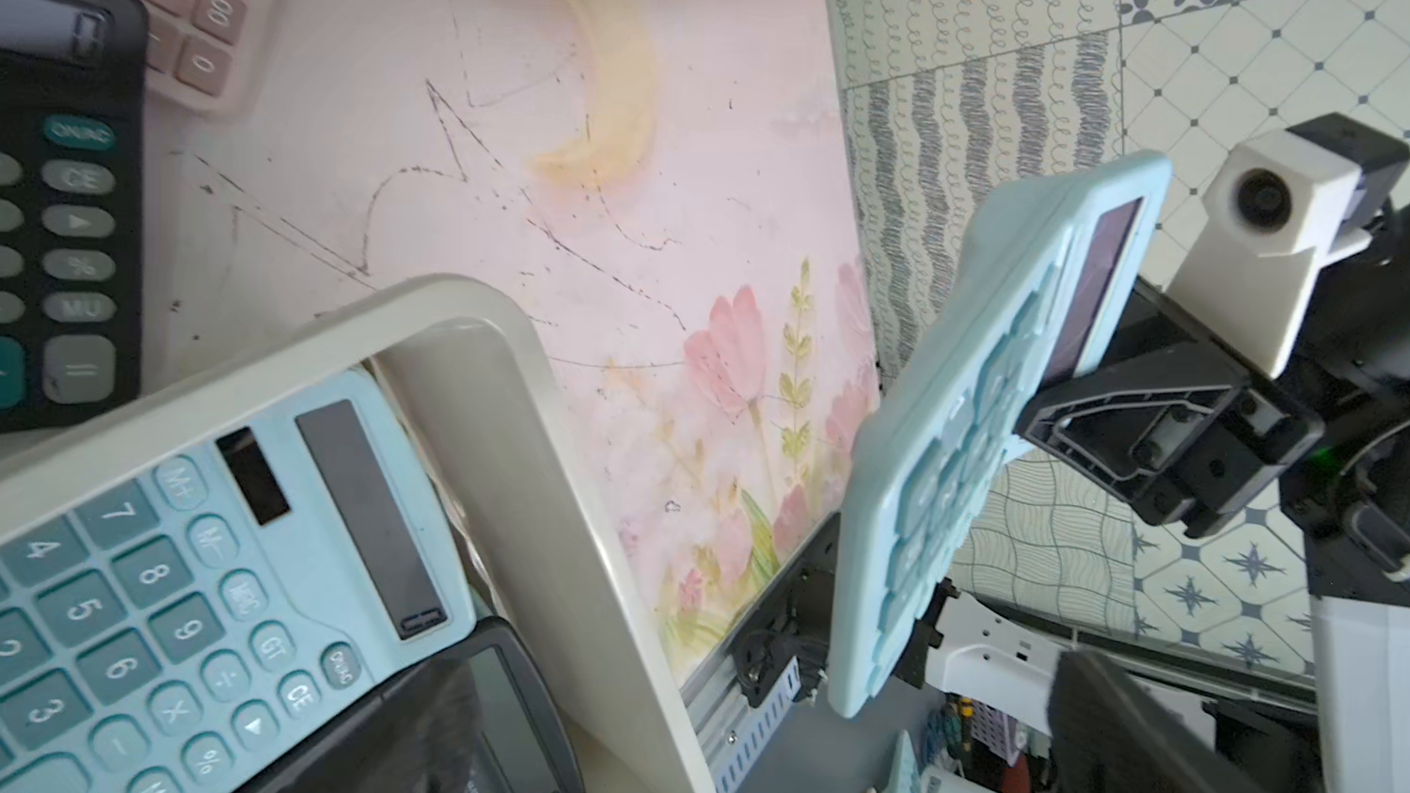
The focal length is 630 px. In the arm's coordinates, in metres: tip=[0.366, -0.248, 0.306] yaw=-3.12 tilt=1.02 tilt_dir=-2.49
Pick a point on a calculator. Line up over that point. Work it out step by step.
Calculator: at (108, 666)
Spot straight below the gripper: (282, 507)
Error right in the picture ≈ -0.041 m
Error up in the picture ≈ -0.040 m
Picture right, in the arm's axes = (cos(yaw), sin(yaw)) = (cos(-3.12), sin(-3.12)) = (-1.000, -0.022)
Picture up, in the arm's axes = (-sin(yaw), cos(yaw)) = (0.022, -1.000)
Move = error right × picture right + error up × picture up = -0.041 × (-1.000, -0.022) + (-0.040) × (0.022, -1.000) = (0.040, 0.041) m
Goal = tip + move = (0.366, -0.248) + (0.040, 0.041) = (0.406, -0.207) m
Distance to move = √(0.040² + 0.041²) = 0.057 m
Lined up already (within 0.02 m)? 0.057 ≥ 0.02, so no
